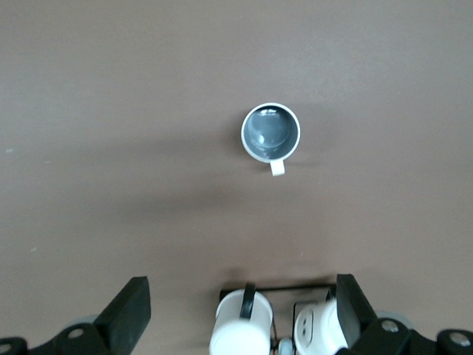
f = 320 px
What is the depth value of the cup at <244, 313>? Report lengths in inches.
18.3 inches
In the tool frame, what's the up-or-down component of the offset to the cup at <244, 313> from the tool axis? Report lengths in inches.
7.5 inches down
